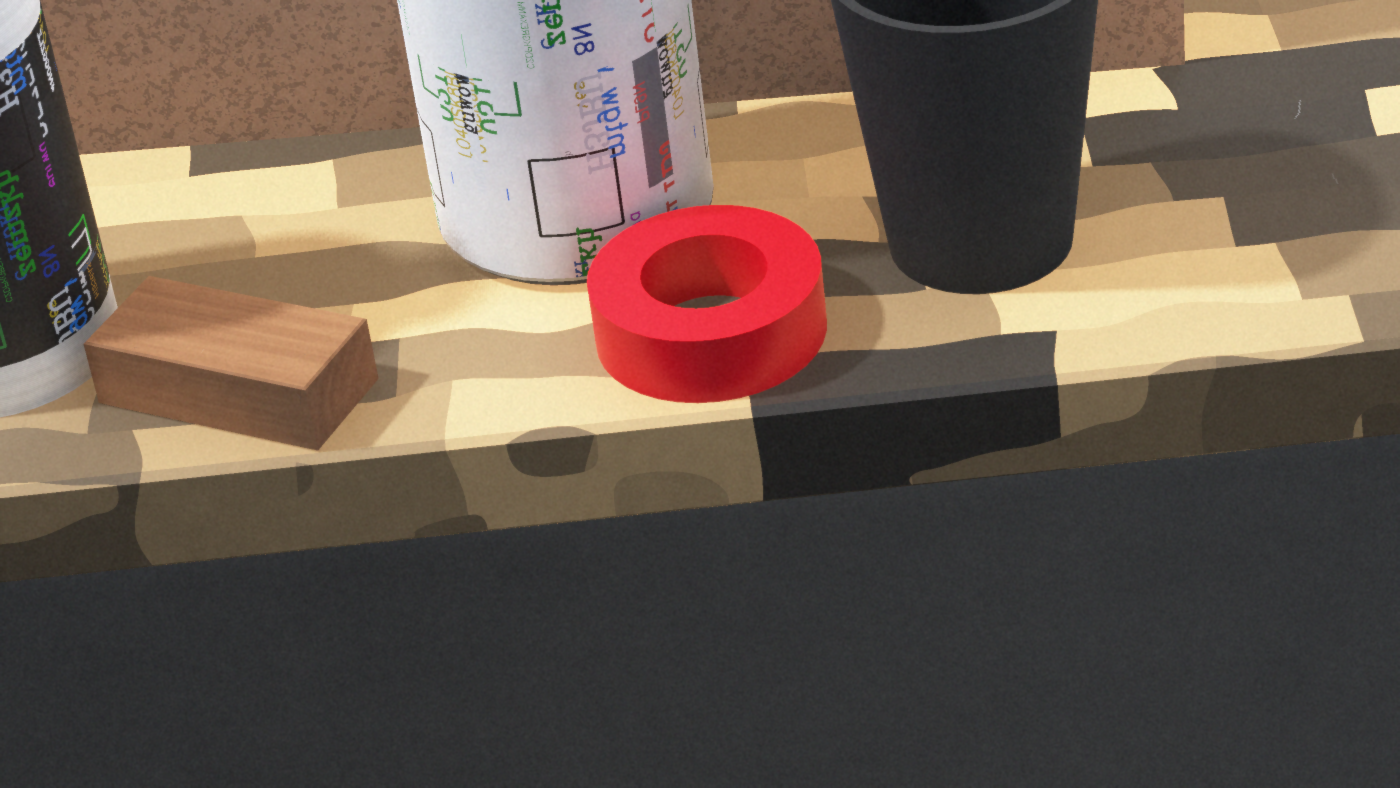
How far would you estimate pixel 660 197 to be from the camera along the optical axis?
86.9 cm

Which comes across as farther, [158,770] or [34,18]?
[158,770]

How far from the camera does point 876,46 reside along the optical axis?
2.666ft

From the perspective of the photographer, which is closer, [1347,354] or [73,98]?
[1347,354]

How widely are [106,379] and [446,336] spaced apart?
0.283 feet

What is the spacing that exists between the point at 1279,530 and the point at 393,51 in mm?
921

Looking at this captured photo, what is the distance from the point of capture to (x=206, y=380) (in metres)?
0.83

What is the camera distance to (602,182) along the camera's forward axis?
0.86m

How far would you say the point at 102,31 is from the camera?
930mm

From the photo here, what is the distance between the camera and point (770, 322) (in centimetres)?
82.3

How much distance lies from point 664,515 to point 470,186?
959mm

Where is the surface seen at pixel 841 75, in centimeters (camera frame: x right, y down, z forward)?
(3.9, -8.8, 93.6)

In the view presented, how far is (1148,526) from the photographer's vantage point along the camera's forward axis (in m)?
1.77

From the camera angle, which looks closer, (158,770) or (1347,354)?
(1347,354)

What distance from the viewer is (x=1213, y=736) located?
1636 millimetres

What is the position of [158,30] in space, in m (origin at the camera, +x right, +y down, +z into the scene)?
(-0.149, -0.100, 0.929)

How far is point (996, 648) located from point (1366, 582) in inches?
7.53
